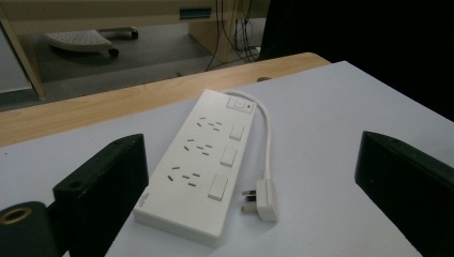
### Scanning the picture right to left like Arabic text, which would you reach first, the power strip or the plug?
the plug

### In a mirrored copy of this image, which would be further left, the power strip or the plug?
the plug

